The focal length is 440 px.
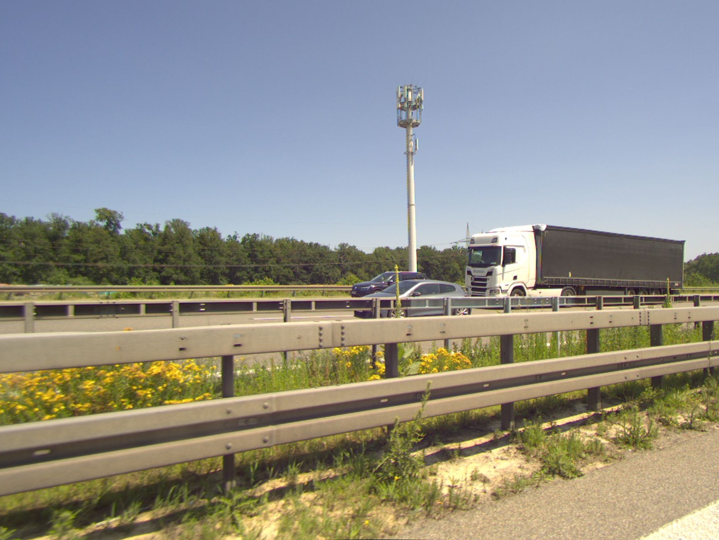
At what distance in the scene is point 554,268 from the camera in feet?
73.4

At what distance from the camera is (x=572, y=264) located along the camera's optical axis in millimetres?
23059

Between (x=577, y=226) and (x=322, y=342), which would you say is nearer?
(x=322, y=342)

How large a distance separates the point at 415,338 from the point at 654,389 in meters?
3.66

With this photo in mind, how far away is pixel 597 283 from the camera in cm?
2509

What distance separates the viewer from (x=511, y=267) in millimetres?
21344

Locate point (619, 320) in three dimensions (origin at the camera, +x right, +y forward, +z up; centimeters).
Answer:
(293, 483, -54)

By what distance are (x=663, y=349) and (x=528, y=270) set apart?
1737 cm

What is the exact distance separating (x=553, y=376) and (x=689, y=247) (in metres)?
31.9

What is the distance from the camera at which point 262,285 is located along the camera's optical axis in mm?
26988

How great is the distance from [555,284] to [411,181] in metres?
56.8

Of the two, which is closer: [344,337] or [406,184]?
[344,337]

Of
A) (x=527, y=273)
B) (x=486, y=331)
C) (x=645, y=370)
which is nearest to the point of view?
(x=486, y=331)

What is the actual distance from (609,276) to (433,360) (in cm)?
2279

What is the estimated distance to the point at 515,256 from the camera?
21.3 m

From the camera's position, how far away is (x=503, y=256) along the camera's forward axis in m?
23.4

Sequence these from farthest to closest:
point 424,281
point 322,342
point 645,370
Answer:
point 424,281, point 645,370, point 322,342

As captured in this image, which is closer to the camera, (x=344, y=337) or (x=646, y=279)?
(x=344, y=337)

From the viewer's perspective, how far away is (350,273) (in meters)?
37.6

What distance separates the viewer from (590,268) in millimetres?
23555

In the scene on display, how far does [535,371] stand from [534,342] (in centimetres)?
339

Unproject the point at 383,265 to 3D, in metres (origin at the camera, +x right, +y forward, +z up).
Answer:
(0.31, 5.64, 0.05)

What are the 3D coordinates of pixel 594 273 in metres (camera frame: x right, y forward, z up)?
(13.06, 23.98, -0.19)
